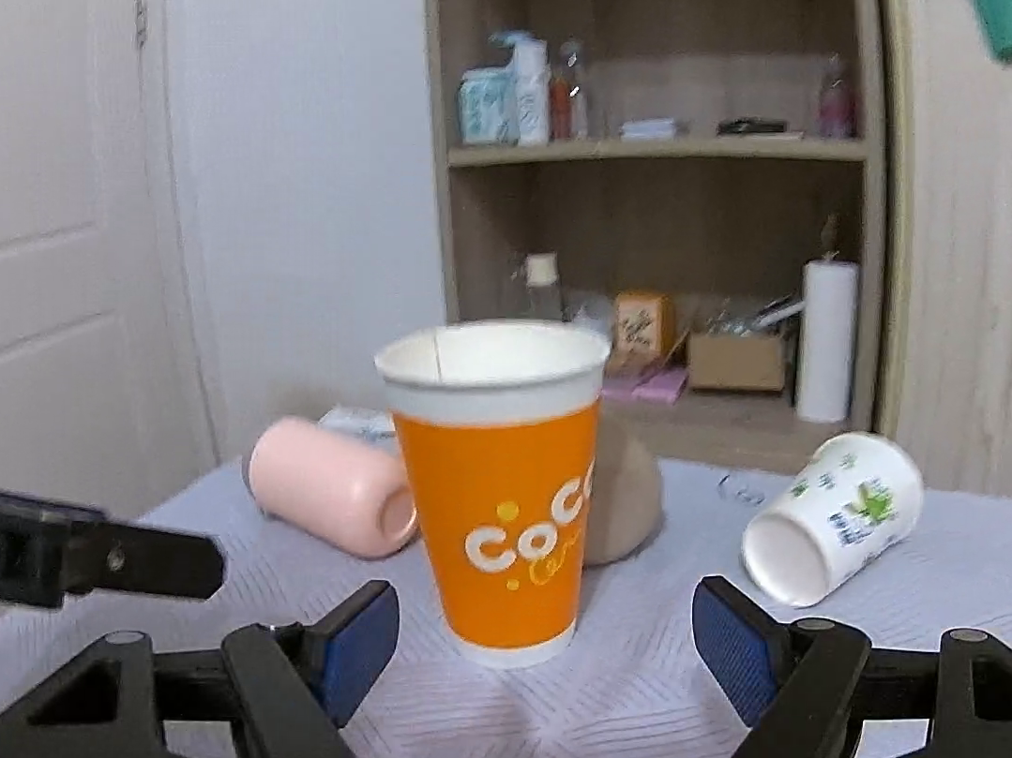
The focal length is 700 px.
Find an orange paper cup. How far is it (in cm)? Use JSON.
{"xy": [495, 406], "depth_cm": 23.9}
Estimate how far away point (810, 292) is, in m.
0.707
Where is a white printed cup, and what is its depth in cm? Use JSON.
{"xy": [855, 498], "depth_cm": 30.8}
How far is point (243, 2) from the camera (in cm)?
110.8
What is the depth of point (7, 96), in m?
0.847
